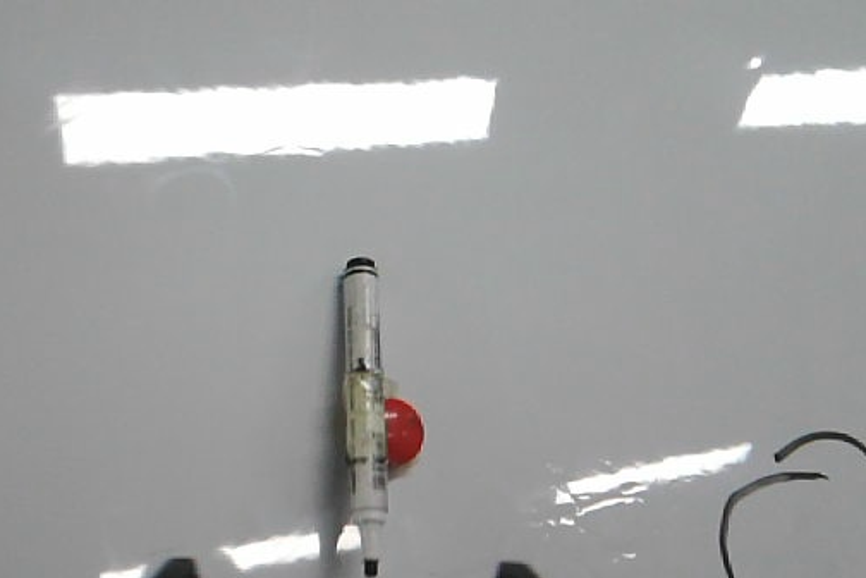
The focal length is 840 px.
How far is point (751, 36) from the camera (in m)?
0.460
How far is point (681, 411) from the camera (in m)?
0.405
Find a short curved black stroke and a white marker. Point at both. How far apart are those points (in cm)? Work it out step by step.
Short curved black stroke: at (750, 489), depth ≈ 41.0 cm
White marker: at (365, 386), depth ≈ 32.5 cm
Gap in the image plane ≈ 19.3 cm
Depth gap = 41.0 − 32.5 = 8.5 cm
Straight-line distance = √(gap in the image plane² + depth gap²) = √(19.3² + 8.5²) = 21.1 cm
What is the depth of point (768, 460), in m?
0.417
